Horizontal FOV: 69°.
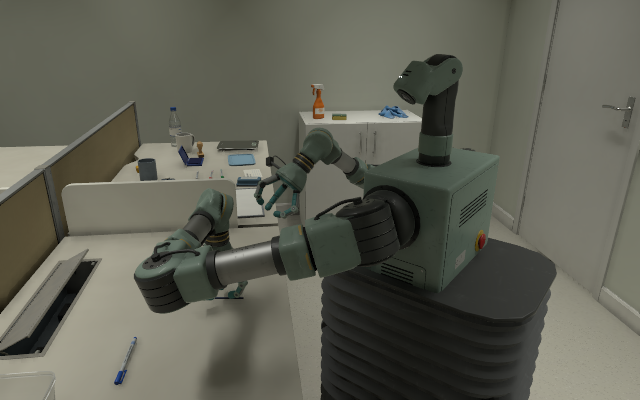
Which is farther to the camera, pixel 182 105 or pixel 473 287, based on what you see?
pixel 182 105

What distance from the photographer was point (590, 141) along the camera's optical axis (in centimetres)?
257.1

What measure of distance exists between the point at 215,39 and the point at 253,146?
1000mm

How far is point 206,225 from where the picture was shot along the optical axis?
1.004 meters

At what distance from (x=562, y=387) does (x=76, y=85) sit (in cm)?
323.4

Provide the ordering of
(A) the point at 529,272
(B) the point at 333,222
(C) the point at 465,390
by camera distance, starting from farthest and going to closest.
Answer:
(A) the point at 529,272 > (C) the point at 465,390 > (B) the point at 333,222

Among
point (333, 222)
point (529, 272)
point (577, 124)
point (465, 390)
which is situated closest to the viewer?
point (333, 222)

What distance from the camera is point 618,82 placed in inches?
92.79

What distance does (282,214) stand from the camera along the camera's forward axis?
1.276 m

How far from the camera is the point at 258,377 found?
37.23 inches

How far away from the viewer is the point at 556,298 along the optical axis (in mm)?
2576

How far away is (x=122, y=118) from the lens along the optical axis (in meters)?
2.352

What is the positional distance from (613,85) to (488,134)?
1.250 meters

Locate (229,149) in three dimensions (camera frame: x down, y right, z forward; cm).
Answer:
(-27.3, -48.8, 253.3)

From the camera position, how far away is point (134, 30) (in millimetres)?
3018

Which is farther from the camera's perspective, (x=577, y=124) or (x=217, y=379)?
(x=577, y=124)

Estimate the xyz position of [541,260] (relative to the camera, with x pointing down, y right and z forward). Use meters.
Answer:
(0.126, 0.462, 0.980)

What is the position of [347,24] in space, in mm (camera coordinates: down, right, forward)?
(-1192, 187, 3187)

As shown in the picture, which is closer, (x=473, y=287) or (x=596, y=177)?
(x=473, y=287)

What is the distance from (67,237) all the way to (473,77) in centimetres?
291.5

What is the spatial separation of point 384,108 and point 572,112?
1.144 m

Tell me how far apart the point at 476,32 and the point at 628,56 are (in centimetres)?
121.4

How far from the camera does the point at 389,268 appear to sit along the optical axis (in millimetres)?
907
